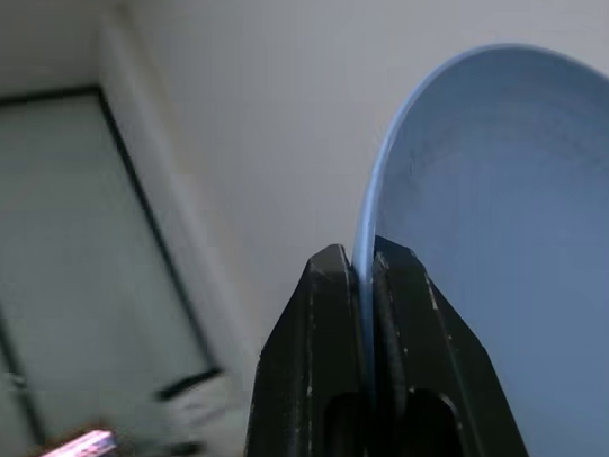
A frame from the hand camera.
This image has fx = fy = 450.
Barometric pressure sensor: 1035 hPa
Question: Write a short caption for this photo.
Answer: A black gripper holds a blue plate by its rim.

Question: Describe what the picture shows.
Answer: Two black gripper fingers pinch the edge of a smooth blue dish in front of a pale wall, with a dark-framed panel and a small bright pinkish screen or light blurred at the left.

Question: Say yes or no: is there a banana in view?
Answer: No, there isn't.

Question: How much distance separates the camera from the spot at pixel (397, 333)?
Answer: About 6.6 cm.

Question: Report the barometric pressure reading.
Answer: 1035 hPa

